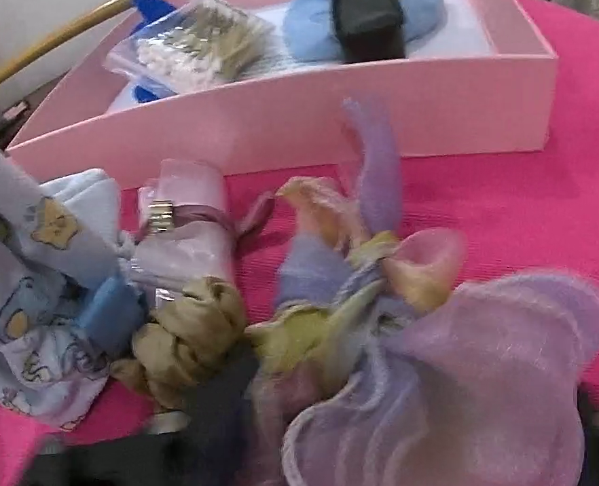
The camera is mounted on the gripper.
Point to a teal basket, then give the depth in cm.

I can't see the teal basket here.

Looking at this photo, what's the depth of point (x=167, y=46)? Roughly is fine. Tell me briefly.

The camera is 22 centimetres from point (x=167, y=46).

